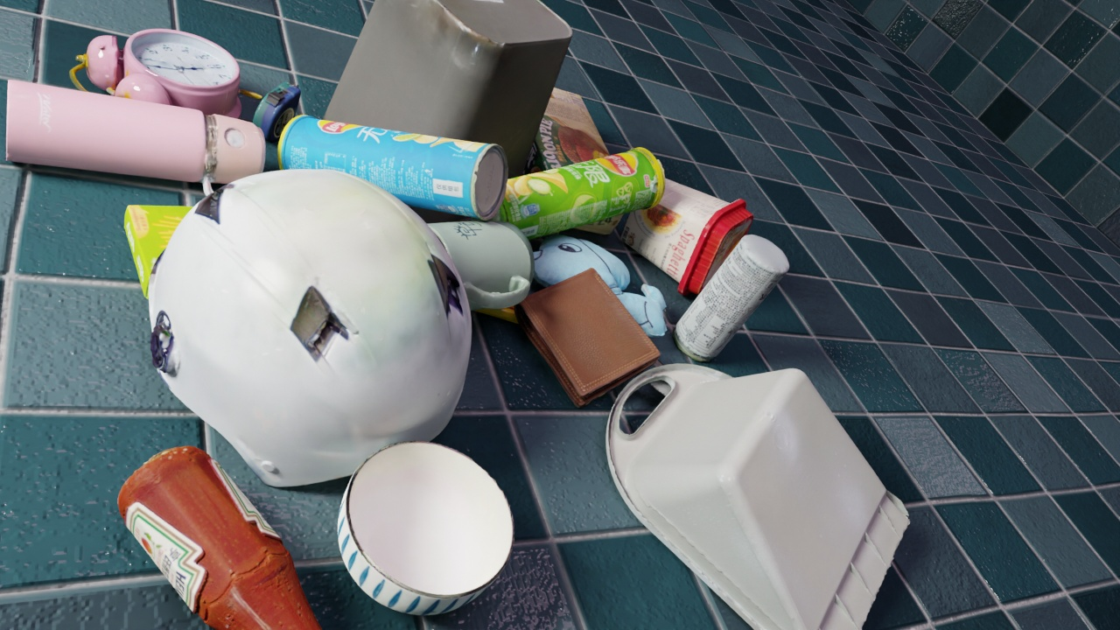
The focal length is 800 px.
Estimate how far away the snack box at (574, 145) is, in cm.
102.8
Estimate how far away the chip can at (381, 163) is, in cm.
75.7
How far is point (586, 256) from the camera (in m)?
0.844
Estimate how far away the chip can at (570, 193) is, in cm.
87.5
